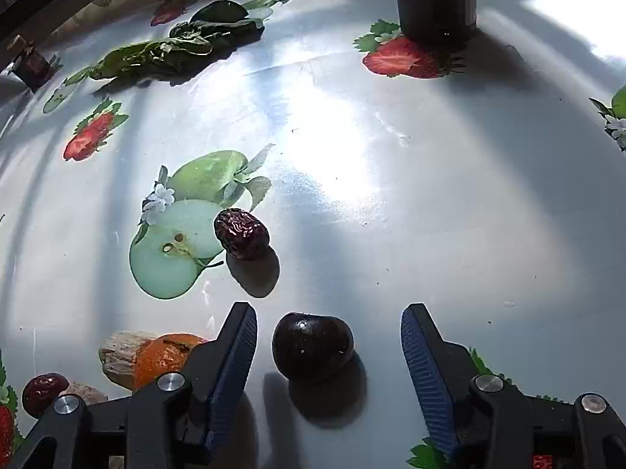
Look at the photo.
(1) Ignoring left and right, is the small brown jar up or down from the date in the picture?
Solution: Up.
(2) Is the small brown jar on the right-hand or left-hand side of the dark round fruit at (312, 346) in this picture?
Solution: Left.
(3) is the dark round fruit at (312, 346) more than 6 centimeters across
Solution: No.
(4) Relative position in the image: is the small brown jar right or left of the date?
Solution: Left.
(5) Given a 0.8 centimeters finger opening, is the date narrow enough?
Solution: No.
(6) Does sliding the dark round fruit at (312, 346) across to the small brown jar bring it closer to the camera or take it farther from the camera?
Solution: Farther.
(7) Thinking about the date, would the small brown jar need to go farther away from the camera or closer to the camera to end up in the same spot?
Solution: Closer.
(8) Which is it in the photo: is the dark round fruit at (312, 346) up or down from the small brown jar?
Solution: Down.
